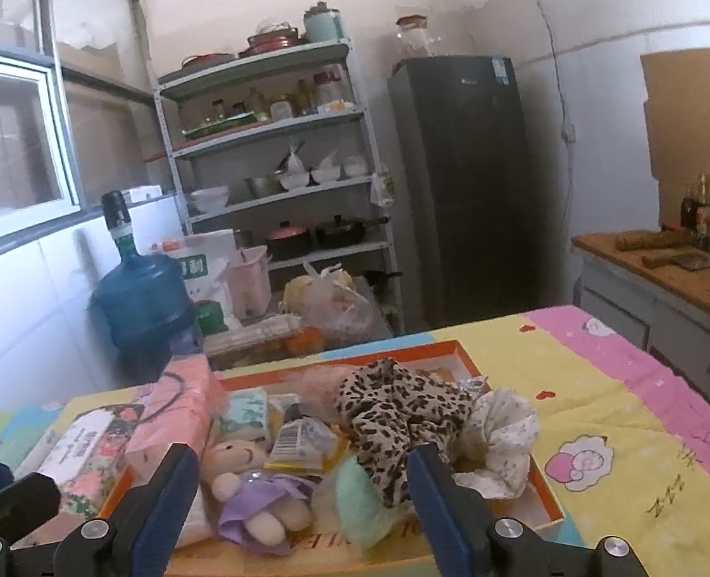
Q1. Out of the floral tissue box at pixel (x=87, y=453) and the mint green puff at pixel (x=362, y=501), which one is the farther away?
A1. the floral tissue box

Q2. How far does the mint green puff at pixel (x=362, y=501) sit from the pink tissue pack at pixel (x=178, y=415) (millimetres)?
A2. 127 millimetres

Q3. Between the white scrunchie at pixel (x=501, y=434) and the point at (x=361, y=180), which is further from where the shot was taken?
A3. the point at (x=361, y=180)

